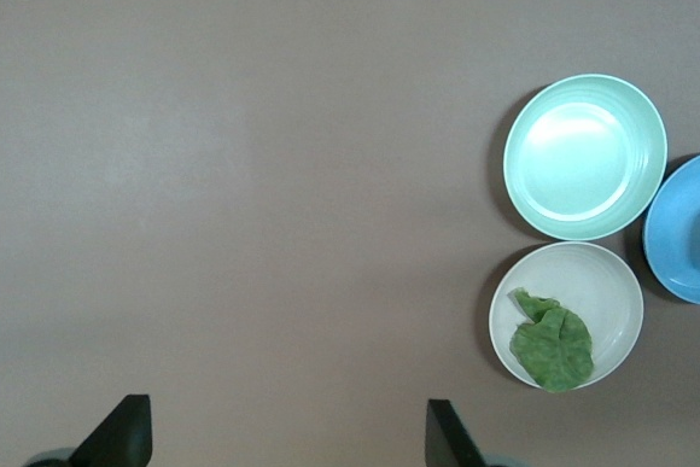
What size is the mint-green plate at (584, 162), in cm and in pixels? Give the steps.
Actual size ≈ 19.7 cm
Edge pixels: (585, 75), (585, 239)
Size in pixels = 239 - 75 = 164 px
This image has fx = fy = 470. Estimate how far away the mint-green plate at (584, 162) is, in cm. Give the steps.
Depth = focal length × actual size / size in pixels = 470 × 19.7 / 164 = 56.5 cm
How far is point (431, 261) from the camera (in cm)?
60.6
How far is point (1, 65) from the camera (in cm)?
56.4
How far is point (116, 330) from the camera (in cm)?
62.0
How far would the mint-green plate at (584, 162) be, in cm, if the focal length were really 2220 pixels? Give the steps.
Depth = focal length × actual size / size in pixels = 2220 × 19.7 / 164 = 266.7 cm
